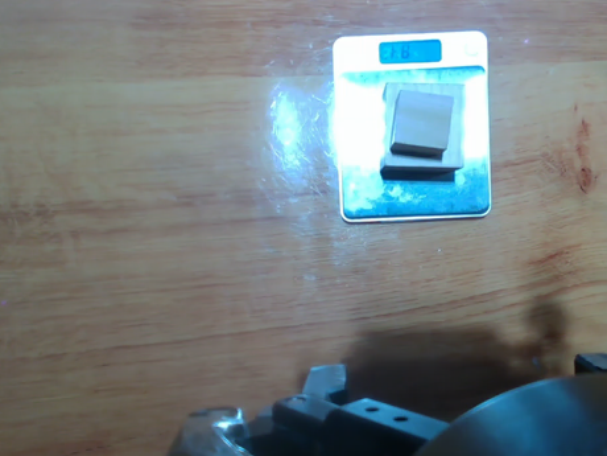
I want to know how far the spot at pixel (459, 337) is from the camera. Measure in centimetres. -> 41.8 centimeters
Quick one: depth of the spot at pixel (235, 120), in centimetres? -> 43.0 centimeters
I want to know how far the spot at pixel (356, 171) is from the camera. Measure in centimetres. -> 41.2 centimeters
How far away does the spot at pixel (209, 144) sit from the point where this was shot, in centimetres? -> 43.2 centimeters
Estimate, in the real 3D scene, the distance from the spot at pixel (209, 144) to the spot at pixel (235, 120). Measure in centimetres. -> 2.5 centimeters
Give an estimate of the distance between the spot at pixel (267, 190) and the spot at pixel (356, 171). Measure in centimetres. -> 6.6 centimeters
